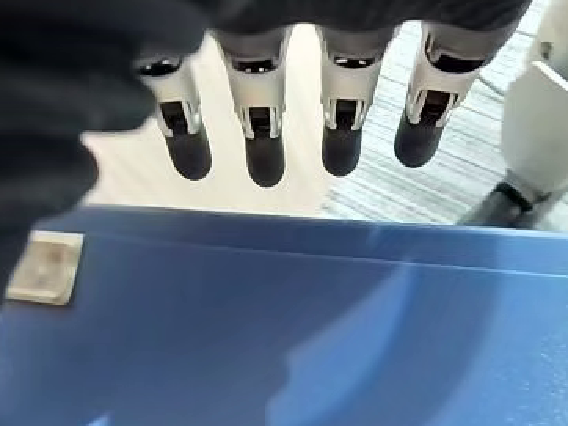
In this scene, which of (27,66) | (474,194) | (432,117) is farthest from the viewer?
(474,194)

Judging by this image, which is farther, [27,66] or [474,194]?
[474,194]

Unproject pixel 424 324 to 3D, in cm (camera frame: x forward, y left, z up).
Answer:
(13.3, -3.7, -3.0)

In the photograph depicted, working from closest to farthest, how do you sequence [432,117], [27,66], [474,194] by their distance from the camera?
[27,66] < [432,117] < [474,194]

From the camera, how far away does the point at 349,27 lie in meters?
0.085

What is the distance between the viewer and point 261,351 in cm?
13.5

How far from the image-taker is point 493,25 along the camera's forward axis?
0.299ft

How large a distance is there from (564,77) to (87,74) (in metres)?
0.374

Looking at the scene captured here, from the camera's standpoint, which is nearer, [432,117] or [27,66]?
[27,66]

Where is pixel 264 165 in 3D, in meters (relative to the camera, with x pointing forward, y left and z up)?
(0.144, 0.006, 0.013)

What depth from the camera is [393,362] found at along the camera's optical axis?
13.0 centimetres

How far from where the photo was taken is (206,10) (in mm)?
70

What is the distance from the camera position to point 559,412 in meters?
0.117

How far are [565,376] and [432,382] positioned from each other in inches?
1.18

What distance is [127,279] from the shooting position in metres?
0.144

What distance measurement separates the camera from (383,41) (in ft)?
0.407

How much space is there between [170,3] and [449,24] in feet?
0.158

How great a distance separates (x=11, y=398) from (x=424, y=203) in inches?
24.08

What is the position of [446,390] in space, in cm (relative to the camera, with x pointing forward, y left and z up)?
(12.5, -4.2, -4.6)

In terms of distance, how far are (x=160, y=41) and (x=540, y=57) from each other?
1.224 ft

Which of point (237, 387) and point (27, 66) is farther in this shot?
point (237, 387)

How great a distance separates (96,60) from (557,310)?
0.119 m

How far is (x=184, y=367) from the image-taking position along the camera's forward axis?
0.442 feet
